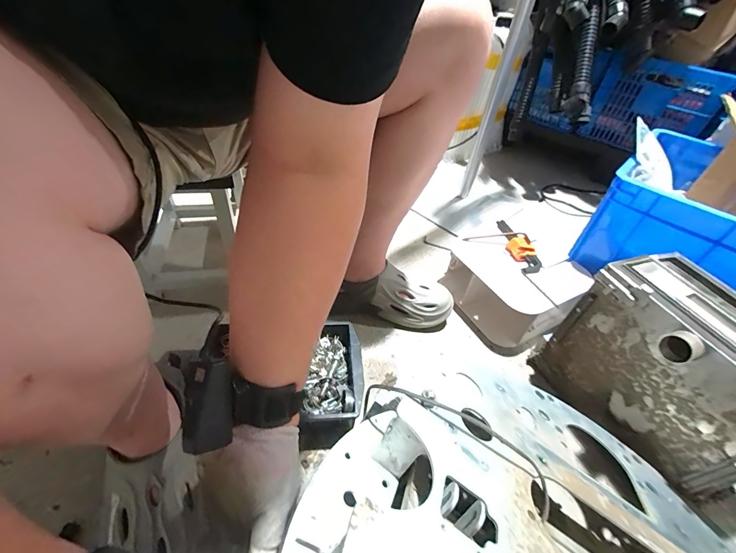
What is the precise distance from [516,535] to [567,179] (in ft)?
4.310

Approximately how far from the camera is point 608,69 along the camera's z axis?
1.058m

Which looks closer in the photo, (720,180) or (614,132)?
(720,180)

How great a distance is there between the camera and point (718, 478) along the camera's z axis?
40.2cm

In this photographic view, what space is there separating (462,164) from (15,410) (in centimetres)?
132.7

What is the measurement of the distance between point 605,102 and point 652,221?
0.756 meters

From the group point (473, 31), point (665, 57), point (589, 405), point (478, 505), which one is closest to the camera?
point (478, 505)

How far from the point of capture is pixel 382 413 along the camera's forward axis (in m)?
0.400

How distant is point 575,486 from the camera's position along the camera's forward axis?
0.350 meters

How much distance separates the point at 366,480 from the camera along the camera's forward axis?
0.327 meters

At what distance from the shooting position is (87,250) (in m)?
0.194

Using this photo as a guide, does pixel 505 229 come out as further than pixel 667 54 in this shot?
No

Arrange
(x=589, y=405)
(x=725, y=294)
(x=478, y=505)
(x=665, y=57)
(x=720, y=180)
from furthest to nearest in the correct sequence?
(x=665, y=57)
(x=720, y=180)
(x=589, y=405)
(x=725, y=294)
(x=478, y=505)

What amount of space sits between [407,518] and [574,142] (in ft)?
4.739

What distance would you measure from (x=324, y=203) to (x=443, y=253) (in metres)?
0.657

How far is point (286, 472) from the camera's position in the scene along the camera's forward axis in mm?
288

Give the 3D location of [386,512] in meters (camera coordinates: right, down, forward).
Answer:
(0.013, 0.166, 0.235)

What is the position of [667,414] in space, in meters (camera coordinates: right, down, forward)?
(0.403, 0.186, 0.452)

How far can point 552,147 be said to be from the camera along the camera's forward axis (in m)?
1.304

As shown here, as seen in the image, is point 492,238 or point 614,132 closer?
point 492,238

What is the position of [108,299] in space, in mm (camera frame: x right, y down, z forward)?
(-163, 15, 211)

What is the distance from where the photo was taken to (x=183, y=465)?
1.353 ft

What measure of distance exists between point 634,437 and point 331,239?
552 mm
